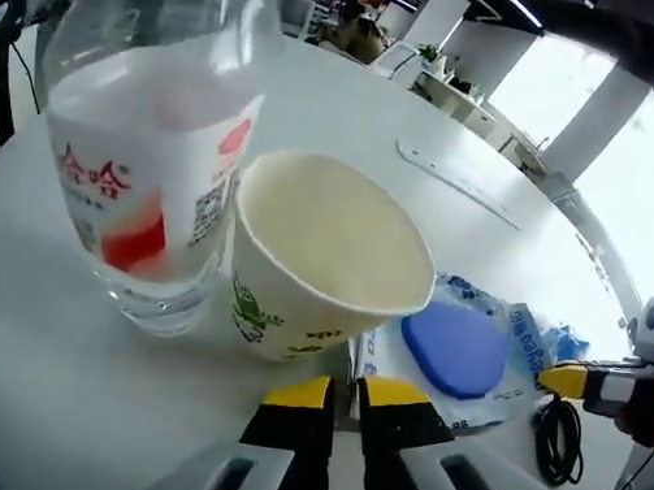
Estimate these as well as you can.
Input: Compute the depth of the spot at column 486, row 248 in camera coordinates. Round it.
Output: The camera is 30cm from the spot at column 486, row 248.
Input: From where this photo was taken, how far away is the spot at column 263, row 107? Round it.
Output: It's roughly 29cm from the lens.
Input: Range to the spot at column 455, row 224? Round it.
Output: I'd say 30cm.
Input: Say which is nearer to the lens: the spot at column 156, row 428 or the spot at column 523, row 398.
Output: The spot at column 156, row 428 is closest.
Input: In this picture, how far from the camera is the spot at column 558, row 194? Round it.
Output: Its depth is about 112cm.
